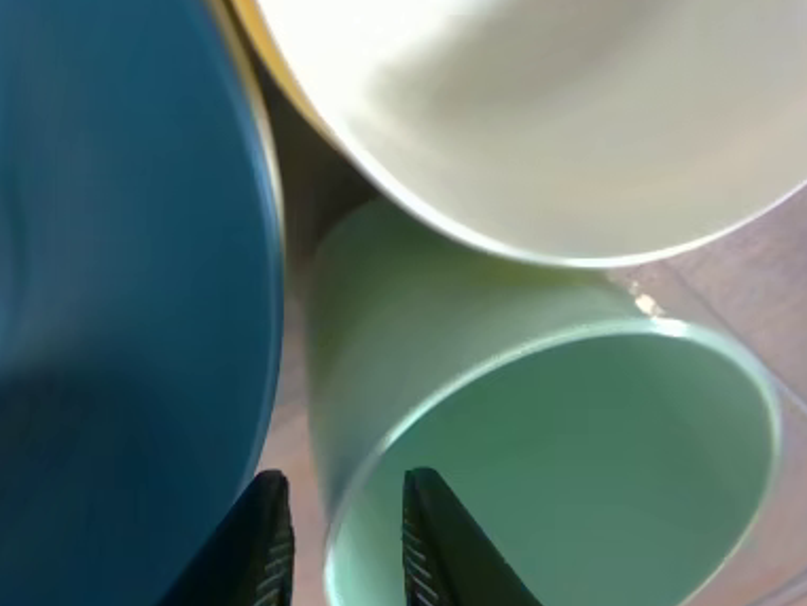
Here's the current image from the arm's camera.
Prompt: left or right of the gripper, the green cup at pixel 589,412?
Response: right

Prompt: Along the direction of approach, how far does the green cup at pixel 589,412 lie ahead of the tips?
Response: 2.0 inches

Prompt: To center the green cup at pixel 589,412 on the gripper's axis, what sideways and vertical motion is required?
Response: right: 2.1 inches, down: 0.9 inches

